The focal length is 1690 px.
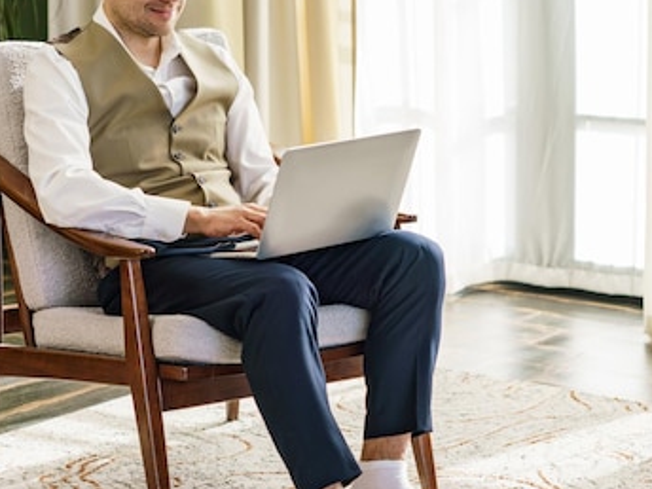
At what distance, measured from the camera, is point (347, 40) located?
4.60m

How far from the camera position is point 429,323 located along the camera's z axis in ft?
9.28

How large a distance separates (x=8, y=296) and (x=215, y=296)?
2126mm

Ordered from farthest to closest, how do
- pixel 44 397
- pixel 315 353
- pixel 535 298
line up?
pixel 535 298 → pixel 44 397 → pixel 315 353

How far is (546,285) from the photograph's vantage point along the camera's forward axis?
469 centimetres

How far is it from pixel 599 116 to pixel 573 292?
0.49m

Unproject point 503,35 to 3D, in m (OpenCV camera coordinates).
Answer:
(0.49, -0.58, 4.63)

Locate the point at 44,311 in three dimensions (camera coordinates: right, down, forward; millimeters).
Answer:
(-500, 119, 3021)

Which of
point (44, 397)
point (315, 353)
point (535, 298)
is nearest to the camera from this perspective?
point (315, 353)

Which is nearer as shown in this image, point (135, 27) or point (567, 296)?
point (135, 27)

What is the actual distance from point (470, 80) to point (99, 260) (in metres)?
1.79

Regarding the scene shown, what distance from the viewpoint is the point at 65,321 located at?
2.97 metres

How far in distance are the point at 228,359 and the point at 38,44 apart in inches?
30.2

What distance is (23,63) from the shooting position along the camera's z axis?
312cm

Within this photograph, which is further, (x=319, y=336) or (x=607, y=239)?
(x=607, y=239)

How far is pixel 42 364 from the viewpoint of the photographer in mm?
2996

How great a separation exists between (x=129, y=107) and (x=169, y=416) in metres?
0.81

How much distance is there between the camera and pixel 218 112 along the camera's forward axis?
3.15 m

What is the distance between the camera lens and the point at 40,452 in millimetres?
3322

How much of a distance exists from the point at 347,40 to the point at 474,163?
49 cm

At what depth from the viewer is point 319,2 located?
4566 millimetres

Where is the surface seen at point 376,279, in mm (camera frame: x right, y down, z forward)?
(86, 60, 2888)

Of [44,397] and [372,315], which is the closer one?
[372,315]
